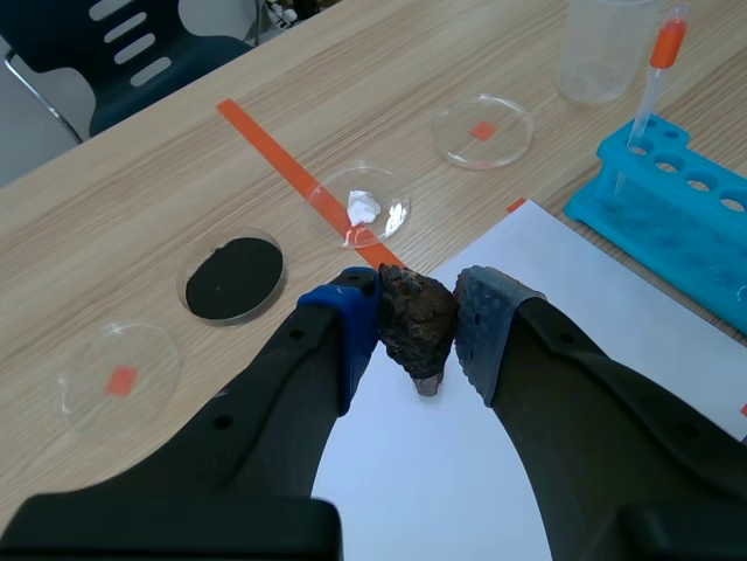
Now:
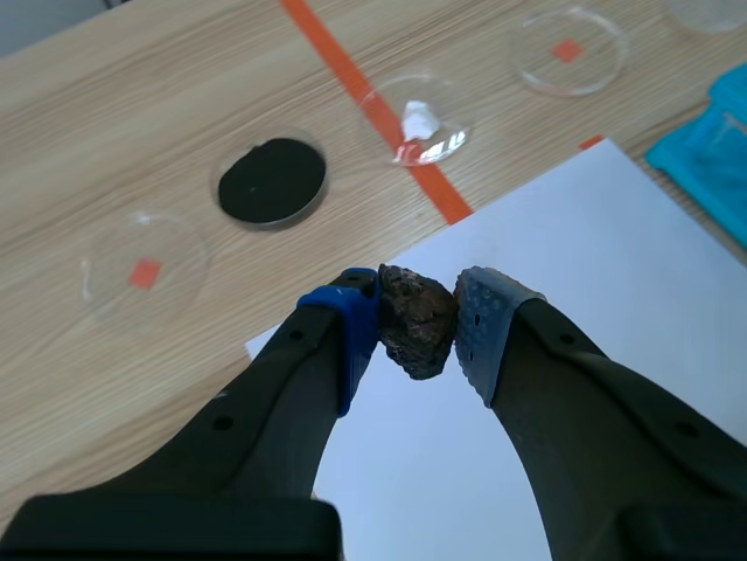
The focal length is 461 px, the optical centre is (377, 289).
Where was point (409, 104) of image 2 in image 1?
[351, 193]
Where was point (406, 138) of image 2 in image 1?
[352, 223]
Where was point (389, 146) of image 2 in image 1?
[338, 233]
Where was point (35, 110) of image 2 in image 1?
[9, 243]
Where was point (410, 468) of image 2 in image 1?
[393, 533]
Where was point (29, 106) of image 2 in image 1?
[4, 240]
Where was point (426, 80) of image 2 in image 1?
[365, 170]
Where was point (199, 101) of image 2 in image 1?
[162, 215]
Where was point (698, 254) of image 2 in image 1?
[625, 289]
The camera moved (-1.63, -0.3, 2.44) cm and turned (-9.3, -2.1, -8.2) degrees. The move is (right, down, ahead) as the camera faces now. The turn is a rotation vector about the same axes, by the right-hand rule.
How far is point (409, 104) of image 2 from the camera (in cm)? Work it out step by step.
Match in image 1: (351, 193)
Lens distortion: small
Corrected for the turn = (351, 193) rotated by (9.3, 2.1, 8.2) degrees = (387, 110)
Shift in x = 387 − 409 = -22 px
Pixels from centre = 387 − 377 = 10 px
Depth = (focal length × move right − pixels from centre × move ahead) ÷ shift = (461 × (-1.63) − 10 × 2.44) ÷ (-22) = (-751.43 − 24.4) ÷ (-22) = -775.83 ÷ (-22) = 35.3 cm
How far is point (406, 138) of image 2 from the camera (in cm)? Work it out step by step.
Match in image 1: (352, 223)
Lens distortion: small
Corrected for the turn = (352, 223) rotated by (9.3, 2.1, 8.2) degrees = (384, 143)
Shift in x = 384 − 406 = -22 px
Pixels from centre = 384 − 377 = 7 px
Depth = (focal length × move right − pixels from centre × move ahead) ÷ shift = (461 × (-1.63) − 7 × 2.44) ÷ (-22) = (-751.43 − 17.08) ÷ (-22) = -768.51 ÷ (-22) = 34.9 cm
